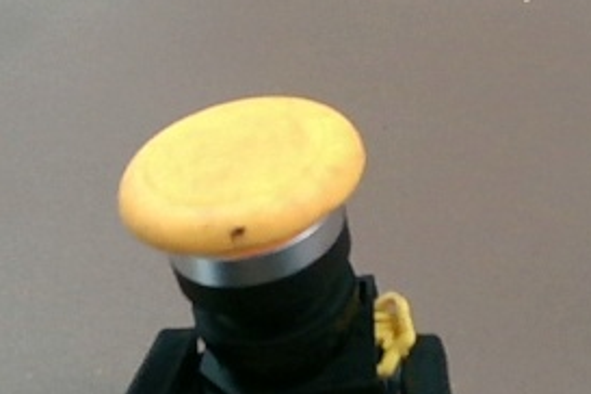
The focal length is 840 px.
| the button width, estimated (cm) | 4 |
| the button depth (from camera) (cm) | 12 |
